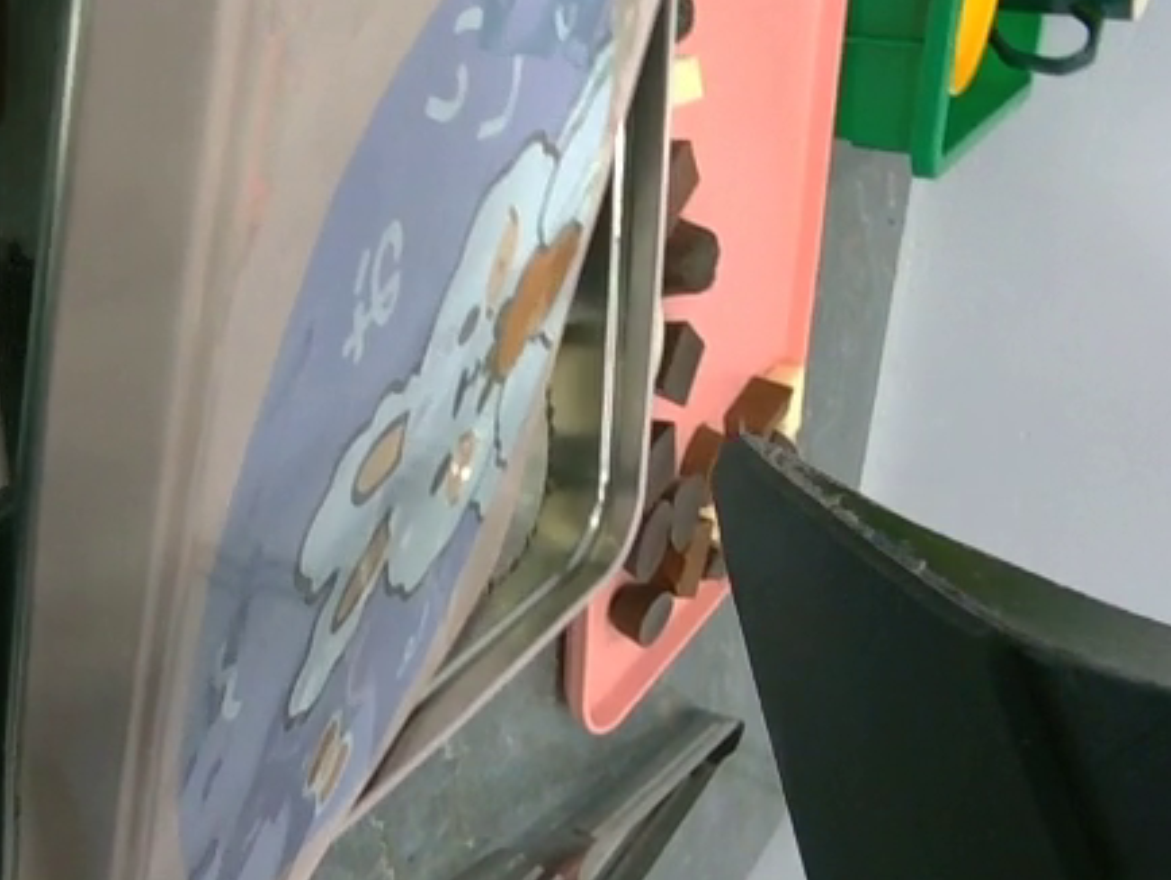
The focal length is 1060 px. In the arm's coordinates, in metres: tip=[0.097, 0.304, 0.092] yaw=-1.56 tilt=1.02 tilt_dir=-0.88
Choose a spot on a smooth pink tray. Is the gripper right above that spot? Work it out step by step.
Smooth pink tray: at (764, 41)
Where the gripper would land: (65, 345)
Gap right in the picture ≈ 0.334 m
Gap up in the picture ≈ 0.042 m
Picture right, in the arm's axes = (cos(yaw), sin(yaw)) = (cos(-1.56), sin(-1.56)) = (0.011, -1.000)
Picture up, in the arm's axes = (-sin(yaw), cos(yaw)) = (1.000, 0.011)
Move = gap right × picture right + gap up × picture up = 0.334 × (0.011, -1.000) + 0.042 × (1.000, 0.011) = (0.046, -0.334) m
Target = tip + move = (0.097, 0.304) + (0.046, -0.334) = (0.143, -0.030) m
Length of the move = √(0.046² + (-0.334)²) = 0.337 m
Lined up (within 0.02 m)? 0.337 ≥ 0.02, so no
